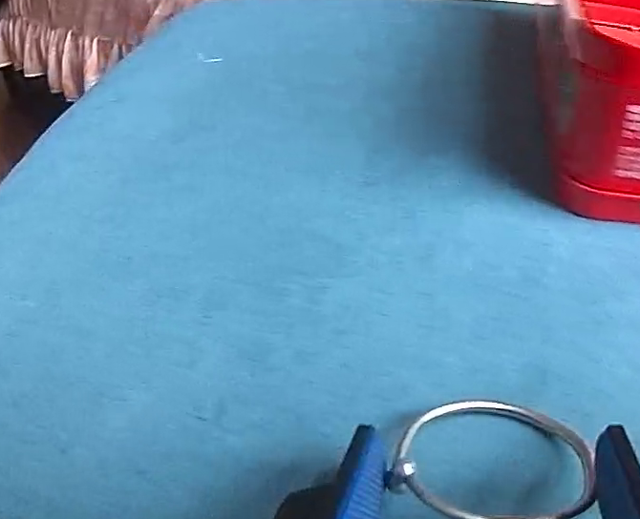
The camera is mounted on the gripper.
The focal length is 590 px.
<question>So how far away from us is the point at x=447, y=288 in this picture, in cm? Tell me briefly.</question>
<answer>Close to 17.5 centimetres.</answer>
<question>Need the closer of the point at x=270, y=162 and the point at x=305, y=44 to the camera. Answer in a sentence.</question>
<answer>The point at x=270, y=162 is closest.</answer>
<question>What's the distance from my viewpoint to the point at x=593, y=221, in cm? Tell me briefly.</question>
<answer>Maybe 19.2 centimetres.</answer>
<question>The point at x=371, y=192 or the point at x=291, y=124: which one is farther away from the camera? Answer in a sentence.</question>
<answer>The point at x=291, y=124 is further.</answer>
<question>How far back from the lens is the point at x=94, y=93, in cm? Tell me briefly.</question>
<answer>Somewhere near 32.3 centimetres.</answer>
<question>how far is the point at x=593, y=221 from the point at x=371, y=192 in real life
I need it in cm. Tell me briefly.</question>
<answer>roughly 8.2 centimetres</answer>
